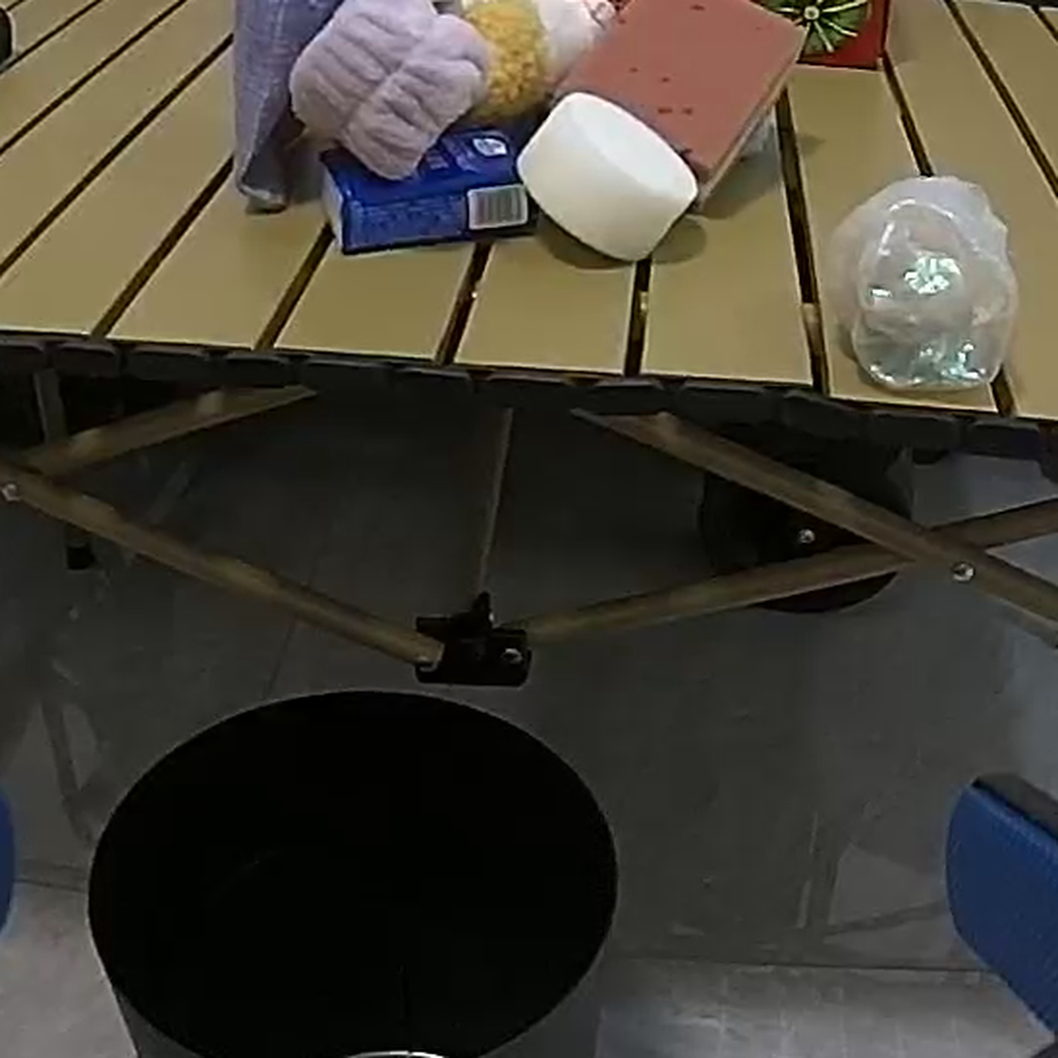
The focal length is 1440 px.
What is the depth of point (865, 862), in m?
0.910
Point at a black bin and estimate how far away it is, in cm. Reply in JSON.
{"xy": [348, 914], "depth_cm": 71.4}
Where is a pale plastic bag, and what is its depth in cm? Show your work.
Position in the image: (918, 269)
Opposite edges: (920, 178), (920, 389)
Apparent span = 389 - 178 = 211 px
Physical span: about 6.6 cm
Depth = focal length * physical span / apparent span = 1440 * 6.6 / 211 = 45.0 cm
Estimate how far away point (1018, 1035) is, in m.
0.782
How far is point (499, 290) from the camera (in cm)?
50.4
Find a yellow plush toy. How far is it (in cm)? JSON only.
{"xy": [541, 33], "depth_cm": 57.2}
